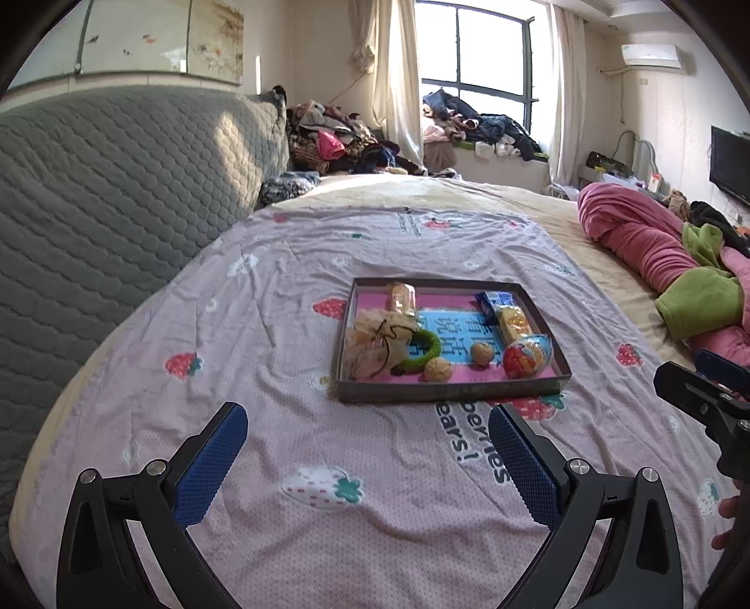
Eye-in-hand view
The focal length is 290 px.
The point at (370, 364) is 0.019m above the bed.
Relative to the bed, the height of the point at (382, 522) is 0.000m.
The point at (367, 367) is 0.016m above the bed.
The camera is 0.266m above the bed.
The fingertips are 0.158m off the bed.
